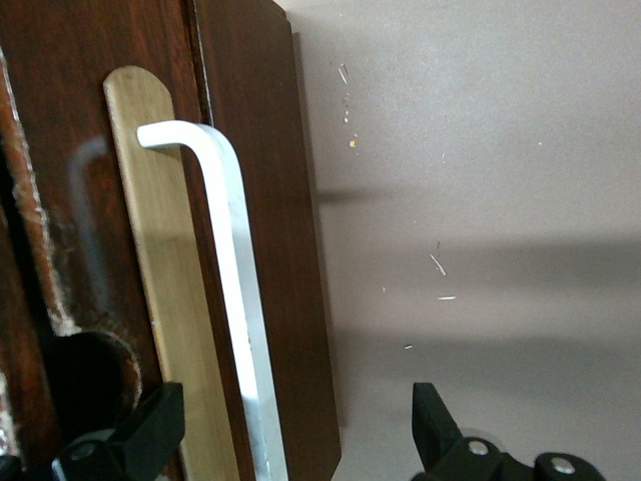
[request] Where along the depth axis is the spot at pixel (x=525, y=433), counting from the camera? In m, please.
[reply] about 0.265 meters
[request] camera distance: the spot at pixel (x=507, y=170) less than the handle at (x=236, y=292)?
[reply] no
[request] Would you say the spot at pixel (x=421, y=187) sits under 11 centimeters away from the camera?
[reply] no
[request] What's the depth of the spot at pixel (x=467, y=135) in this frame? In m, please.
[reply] about 0.240 meters
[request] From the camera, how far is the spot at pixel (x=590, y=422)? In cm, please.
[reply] about 24.8 centimeters
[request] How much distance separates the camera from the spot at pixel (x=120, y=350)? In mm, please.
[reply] about 126 millimeters
